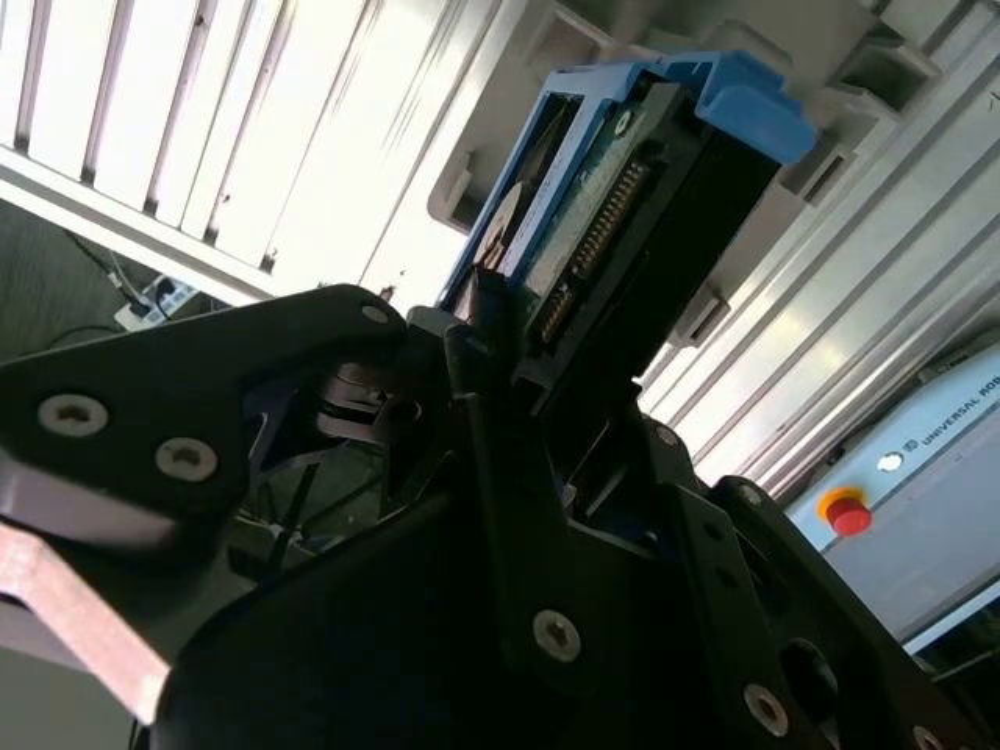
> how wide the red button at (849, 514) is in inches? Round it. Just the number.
1
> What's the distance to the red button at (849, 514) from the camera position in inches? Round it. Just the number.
18
